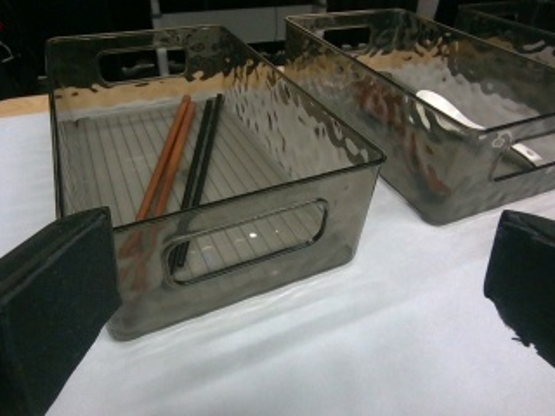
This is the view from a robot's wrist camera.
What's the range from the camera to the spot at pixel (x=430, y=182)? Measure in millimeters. 261 millimeters
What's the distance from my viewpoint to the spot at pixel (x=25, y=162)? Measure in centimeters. 30.6 centimeters
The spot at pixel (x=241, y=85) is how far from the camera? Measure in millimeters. 349 millimeters
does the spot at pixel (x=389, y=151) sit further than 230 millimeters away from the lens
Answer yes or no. yes
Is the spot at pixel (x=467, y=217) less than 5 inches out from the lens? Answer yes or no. no
